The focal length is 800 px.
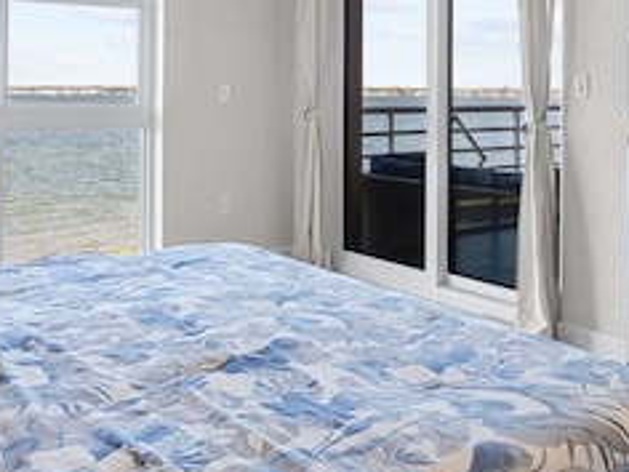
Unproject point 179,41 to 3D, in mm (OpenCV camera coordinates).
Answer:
(-812, -1175, 4659)

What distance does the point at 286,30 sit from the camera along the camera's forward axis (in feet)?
16.7

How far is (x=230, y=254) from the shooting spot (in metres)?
2.67

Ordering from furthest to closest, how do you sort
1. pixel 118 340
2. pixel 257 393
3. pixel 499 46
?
pixel 499 46, pixel 118 340, pixel 257 393

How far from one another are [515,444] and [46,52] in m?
3.74

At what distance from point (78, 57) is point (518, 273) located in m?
2.66

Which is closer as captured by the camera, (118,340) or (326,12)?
(118,340)

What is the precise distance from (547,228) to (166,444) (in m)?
2.77

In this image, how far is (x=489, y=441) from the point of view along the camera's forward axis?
1339 millimetres

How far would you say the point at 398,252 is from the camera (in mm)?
4881

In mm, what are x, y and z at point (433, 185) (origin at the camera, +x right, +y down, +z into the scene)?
(653, -303, 4527)

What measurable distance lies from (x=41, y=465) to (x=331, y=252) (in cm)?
395

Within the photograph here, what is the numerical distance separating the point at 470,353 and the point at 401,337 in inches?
6.8

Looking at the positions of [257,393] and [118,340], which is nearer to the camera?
[257,393]

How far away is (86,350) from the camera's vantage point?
1770 mm

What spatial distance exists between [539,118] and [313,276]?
5.97ft

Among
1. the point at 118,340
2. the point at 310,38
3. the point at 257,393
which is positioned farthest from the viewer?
the point at 310,38

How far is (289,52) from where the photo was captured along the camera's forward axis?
5.14 m

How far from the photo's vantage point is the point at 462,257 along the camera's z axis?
179 inches

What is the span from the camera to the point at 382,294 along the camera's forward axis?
2.23 metres

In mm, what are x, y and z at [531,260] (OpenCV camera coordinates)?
(998, 89, 3838)

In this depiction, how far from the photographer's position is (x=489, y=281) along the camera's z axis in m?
4.43

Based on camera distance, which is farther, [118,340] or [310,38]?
[310,38]
